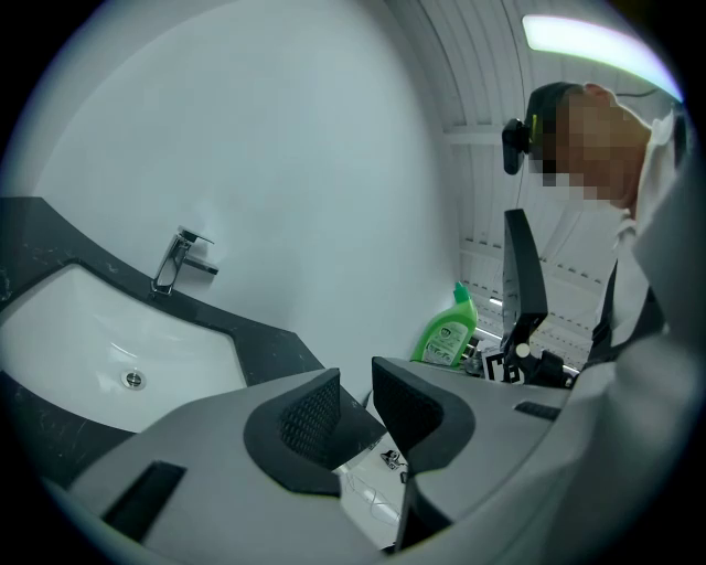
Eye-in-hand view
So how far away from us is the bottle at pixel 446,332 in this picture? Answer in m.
0.270
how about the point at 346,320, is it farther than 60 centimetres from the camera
yes
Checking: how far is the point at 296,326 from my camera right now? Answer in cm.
68.2
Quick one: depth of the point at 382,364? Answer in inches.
3.8
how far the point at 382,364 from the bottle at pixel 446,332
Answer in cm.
23.1
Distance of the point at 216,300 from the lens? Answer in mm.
431
